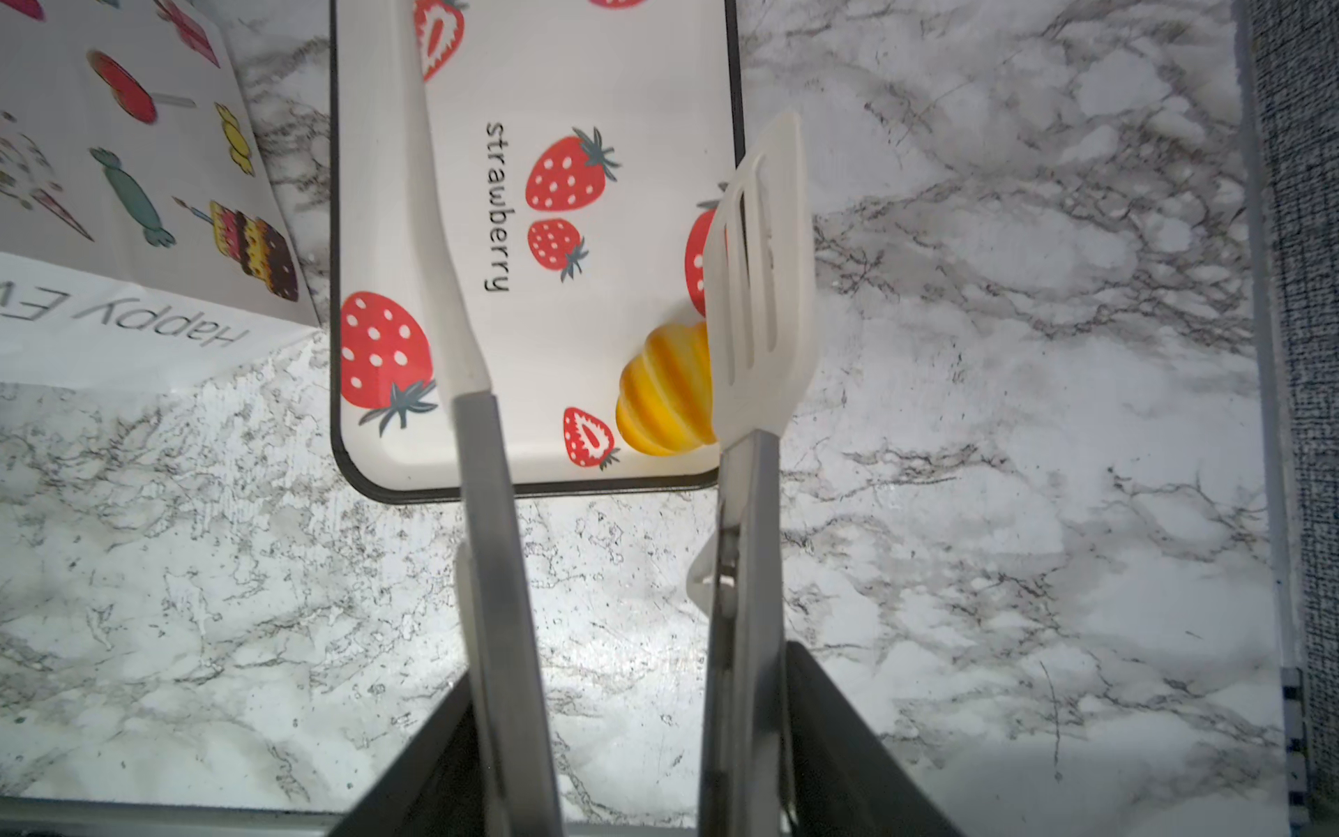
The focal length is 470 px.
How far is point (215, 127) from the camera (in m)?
0.289
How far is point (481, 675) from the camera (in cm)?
6.9
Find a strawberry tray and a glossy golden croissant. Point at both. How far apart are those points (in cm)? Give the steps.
Strawberry tray: at (583, 97), depth ≈ 31.4 cm
Glossy golden croissant: at (662, 413), depth ≈ 25.1 cm
Difference in the image plane ≈ 20.4 cm
Depth difference = 31.4 − 25.1 = 6.3 cm
Total distance = √(difference in the image plane² + depth difference²) = √(20.4² + 6.3²) = 21.4 cm
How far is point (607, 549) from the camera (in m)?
0.297
